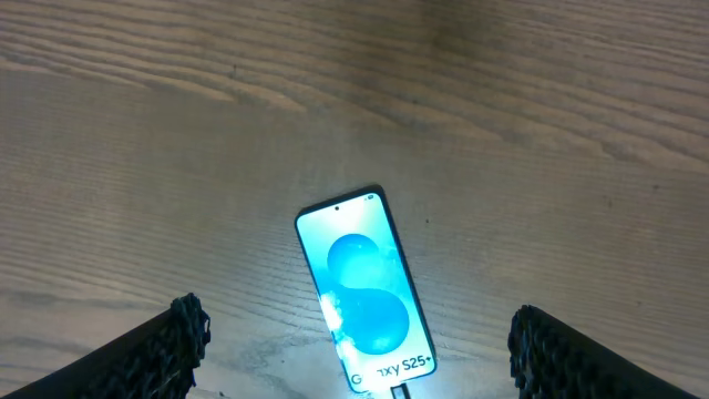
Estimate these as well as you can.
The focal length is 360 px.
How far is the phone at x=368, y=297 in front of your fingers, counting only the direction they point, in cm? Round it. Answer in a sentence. Measured along the approach axis, the fingertips are short of the phone at x=368, y=297 by 16cm.
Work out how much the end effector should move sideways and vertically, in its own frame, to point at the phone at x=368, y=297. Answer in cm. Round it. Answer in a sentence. The alignment correction needed for the phone at x=368, y=297 in the tool frame is 1cm to the right and 13cm down.
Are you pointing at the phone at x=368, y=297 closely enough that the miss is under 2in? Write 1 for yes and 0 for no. 0
